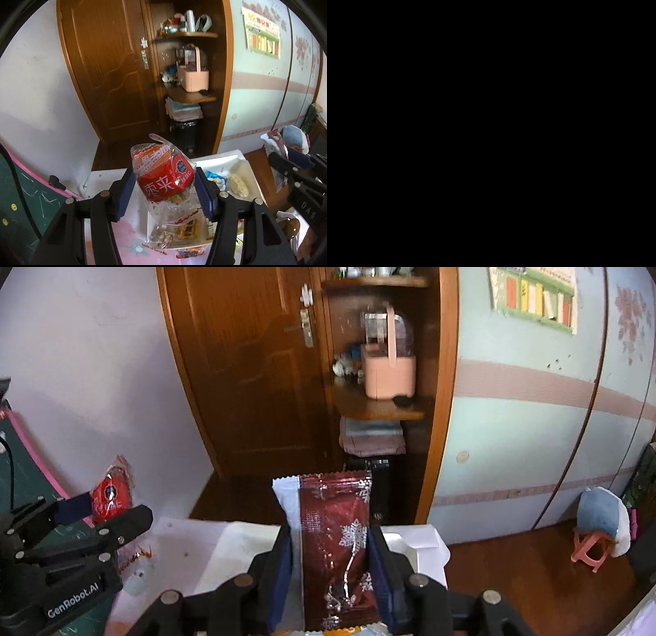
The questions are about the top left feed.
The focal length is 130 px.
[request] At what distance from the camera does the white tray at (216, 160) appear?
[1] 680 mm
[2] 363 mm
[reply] 2
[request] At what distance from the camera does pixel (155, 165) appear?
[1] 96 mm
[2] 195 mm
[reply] 1
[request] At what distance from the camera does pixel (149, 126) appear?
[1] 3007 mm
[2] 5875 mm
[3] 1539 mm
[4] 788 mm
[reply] 3
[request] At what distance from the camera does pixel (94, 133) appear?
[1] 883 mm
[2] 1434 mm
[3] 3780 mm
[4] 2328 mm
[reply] 2
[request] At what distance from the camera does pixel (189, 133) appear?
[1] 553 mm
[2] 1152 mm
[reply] 2
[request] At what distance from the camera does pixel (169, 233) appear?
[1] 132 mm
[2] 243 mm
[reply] 2
